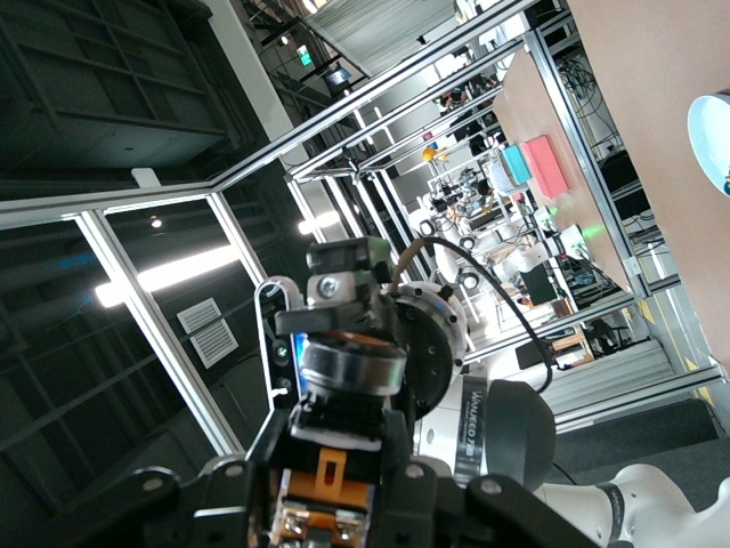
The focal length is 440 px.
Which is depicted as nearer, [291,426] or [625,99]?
[291,426]

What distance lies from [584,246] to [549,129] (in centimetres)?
76.1

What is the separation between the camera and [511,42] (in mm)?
1784

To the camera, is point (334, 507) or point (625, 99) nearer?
point (334, 507)

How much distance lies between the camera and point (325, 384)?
0.146 metres

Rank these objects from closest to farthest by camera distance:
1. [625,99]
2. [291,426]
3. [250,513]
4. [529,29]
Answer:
1. [250,513]
2. [291,426]
3. [625,99]
4. [529,29]

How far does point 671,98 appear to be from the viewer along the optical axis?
2.740ft

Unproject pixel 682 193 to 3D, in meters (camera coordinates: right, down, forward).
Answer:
(0.701, -0.183, 0.974)

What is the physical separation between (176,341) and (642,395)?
1.321 meters

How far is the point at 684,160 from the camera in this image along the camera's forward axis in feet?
2.933

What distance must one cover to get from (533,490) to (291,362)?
0.294 metres

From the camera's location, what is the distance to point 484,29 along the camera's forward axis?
3.857 ft

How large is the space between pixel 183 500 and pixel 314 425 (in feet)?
0.140

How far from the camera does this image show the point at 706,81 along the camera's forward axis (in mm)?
705

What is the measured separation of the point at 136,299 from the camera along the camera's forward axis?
3.155 ft

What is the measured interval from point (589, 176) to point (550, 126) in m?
0.370

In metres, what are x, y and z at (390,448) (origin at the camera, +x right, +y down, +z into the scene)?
(0.007, 0.051, 0.130)

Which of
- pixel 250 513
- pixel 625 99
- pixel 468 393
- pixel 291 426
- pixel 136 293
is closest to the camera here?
pixel 250 513

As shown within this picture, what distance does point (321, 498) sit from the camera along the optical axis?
0.129 m

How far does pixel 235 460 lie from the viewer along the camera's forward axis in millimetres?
121

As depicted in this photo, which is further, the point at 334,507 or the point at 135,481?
the point at 334,507

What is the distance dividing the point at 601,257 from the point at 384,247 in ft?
7.610

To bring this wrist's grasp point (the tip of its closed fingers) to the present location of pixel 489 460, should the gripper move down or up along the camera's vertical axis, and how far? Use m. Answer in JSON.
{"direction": "down", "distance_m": 0.112}

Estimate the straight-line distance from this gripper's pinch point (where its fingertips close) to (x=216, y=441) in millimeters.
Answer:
960

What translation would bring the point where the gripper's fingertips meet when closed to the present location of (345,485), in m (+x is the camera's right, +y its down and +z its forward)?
(0.004, 0.003, -0.032)

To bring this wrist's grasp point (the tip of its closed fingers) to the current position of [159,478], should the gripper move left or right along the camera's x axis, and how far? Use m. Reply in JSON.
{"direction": "left", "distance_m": 0.042}

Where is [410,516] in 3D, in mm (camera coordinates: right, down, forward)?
(9, 51, 93)
